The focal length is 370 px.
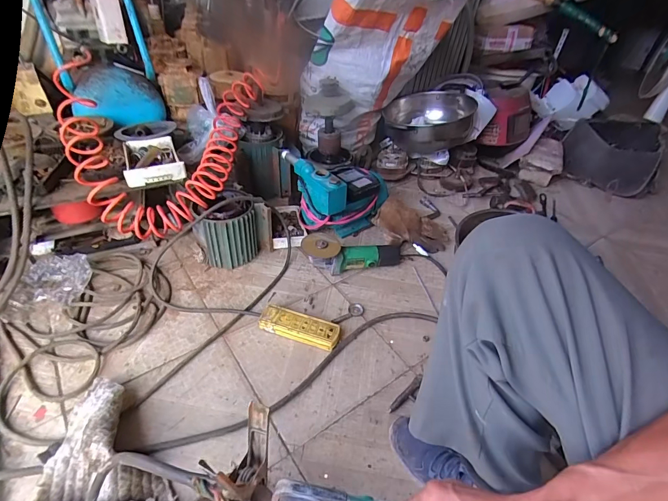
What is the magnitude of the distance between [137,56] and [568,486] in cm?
140.9

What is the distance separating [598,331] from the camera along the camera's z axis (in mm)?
341

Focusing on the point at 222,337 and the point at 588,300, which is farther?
the point at 222,337

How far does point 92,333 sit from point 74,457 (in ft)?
0.91

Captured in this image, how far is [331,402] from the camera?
0.72 meters

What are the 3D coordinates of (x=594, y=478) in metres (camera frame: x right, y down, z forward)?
(0.213, 0.187, 0.293)

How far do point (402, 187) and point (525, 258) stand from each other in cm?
106.6

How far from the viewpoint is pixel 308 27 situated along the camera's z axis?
1.70 m

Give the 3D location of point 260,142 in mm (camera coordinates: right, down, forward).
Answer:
(-230, -343, 1165)

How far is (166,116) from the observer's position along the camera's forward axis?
3.913 feet

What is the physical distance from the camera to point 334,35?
1.09 metres

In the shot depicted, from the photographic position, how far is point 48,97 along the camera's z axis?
123.5 cm

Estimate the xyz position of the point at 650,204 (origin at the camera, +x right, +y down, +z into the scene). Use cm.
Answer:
(123.2, -17.8, 137.5)

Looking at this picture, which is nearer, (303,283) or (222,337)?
(222,337)

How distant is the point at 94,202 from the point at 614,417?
0.98 meters

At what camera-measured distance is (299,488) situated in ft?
1.12

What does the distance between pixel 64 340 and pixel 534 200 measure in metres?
1.47

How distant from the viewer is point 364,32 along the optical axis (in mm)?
1146

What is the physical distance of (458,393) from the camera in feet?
1.61

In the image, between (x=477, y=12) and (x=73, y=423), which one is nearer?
(x=73, y=423)

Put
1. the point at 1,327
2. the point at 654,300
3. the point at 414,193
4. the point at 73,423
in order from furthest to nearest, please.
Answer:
the point at 414,193 → the point at 654,300 → the point at 1,327 → the point at 73,423

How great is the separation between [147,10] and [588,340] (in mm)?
1606

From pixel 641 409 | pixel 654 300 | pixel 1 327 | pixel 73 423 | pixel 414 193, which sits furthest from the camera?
pixel 414 193
